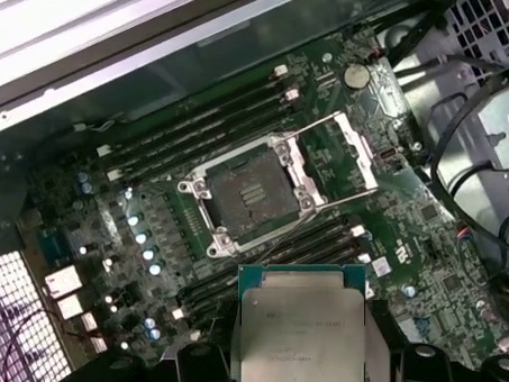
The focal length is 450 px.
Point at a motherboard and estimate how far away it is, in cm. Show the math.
Location: (284, 164)
Edges: (84, 330), (428, 190)
Size in pixels = √((428 − 84)² + (330 − 190)²) = 371 px
Real size ≈ 28.5 cm
Depth = focal length × real size / size in pixels = 450 × 28.5 / 371 = 34.6 cm
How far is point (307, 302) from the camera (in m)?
0.154
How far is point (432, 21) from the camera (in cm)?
36.9
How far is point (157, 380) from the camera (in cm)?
10.4
